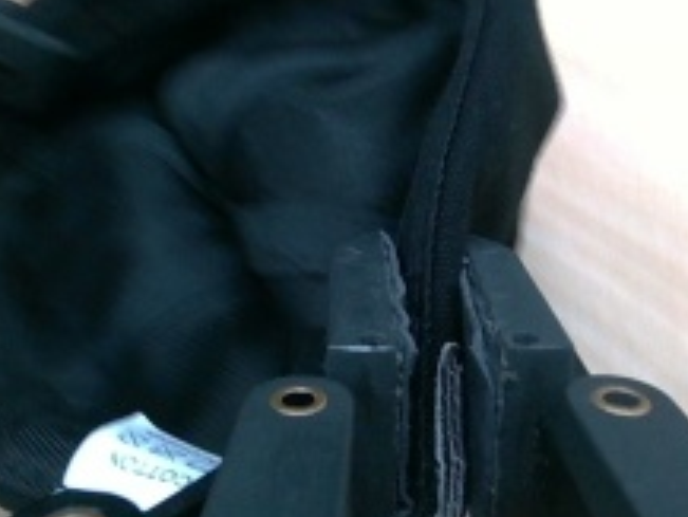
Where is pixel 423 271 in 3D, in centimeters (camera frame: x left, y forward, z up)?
(-1.1, 9.8, -0.2)

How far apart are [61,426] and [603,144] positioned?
0.596 ft

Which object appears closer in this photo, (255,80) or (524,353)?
(524,353)

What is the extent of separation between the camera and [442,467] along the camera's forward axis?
85 millimetres

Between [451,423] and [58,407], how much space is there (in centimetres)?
12.5

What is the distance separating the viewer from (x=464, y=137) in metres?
0.106

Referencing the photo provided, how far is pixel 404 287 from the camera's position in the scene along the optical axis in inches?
3.80

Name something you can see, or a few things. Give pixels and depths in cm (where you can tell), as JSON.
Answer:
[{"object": "white label", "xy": [137, 474]}, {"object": "cap", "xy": [166, 185], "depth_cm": 21.7}]

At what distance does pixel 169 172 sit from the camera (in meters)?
0.219

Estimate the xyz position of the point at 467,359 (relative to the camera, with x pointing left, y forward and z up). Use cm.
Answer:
(-1.6, 8.7, -1.3)

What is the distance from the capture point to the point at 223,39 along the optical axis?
23.0 cm

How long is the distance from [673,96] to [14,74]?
21.7cm

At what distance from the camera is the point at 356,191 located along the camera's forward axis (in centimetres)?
18.0

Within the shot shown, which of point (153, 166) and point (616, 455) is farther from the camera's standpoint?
point (153, 166)

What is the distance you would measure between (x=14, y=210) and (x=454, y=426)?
0.185 meters

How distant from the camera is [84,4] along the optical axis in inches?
8.94

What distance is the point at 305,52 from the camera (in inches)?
8.45

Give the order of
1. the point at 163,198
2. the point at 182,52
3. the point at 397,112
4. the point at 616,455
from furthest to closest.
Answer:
1. the point at 182,52
2. the point at 163,198
3. the point at 397,112
4. the point at 616,455
